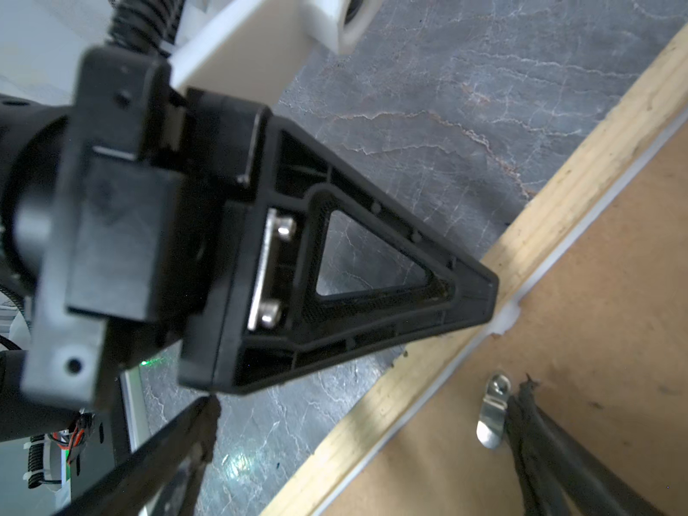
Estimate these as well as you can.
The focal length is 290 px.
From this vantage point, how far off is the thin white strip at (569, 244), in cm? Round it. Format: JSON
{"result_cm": 10}
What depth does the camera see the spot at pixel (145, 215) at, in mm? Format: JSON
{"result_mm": 54}
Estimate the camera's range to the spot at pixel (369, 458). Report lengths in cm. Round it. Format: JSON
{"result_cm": 12}
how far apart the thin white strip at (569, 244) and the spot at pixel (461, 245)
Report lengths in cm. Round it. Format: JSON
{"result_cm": 4}
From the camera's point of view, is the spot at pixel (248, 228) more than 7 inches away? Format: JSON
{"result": false}
